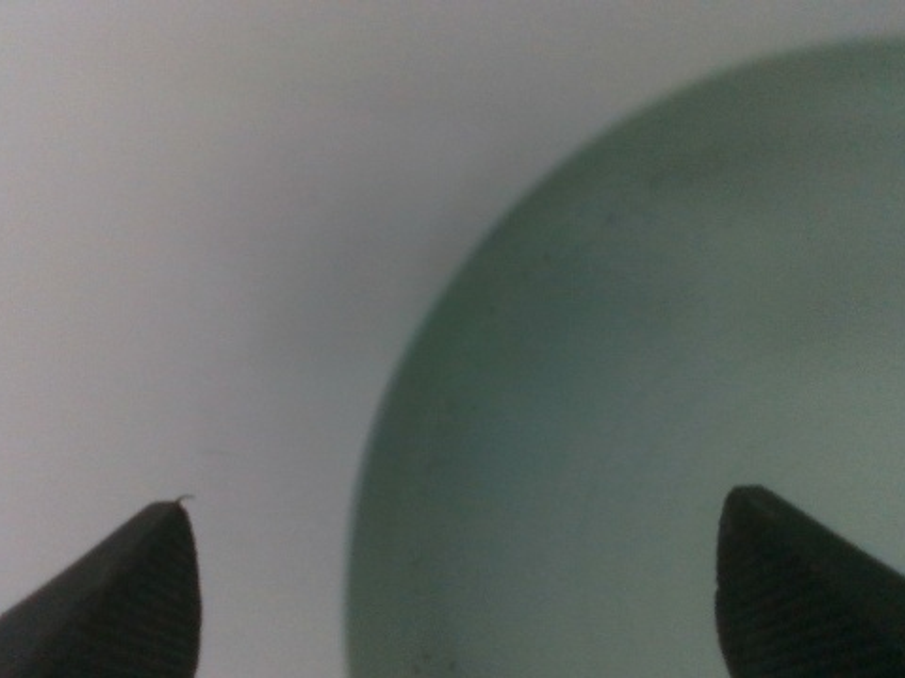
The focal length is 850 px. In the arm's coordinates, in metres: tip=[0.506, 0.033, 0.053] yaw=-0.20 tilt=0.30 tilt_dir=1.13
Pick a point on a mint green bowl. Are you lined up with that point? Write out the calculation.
Mint green bowl: at (734, 317)
Spot straight below the gripper: (433, 479)
Error right in the picture ≈ 0.059 m
Error up in the picture ≈ 0.030 m
Picture right, in the arm's axes = (cos(yaw), sin(yaw)) = (cos(-0.20), sin(-0.20)) = (0.980, -0.199)
Picture up, in the arm's axes = (-sin(yaw), cos(yaw)) = (0.199, 0.980)
Move = error right · picture right + error up · picture up = 0.059 · (0.980, -0.199) + 0.030 · (0.199, 0.980) = (0.064, 0.018) m
New position = tip + move = (0.506, 0.033) + (0.064, 0.018) = (0.570, 0.051) m
Distance to move = √(0.064² + 0.018²) = 0.066 m
Lined up (within 0.02 m)? 0.066 ≥ 0.02, so no
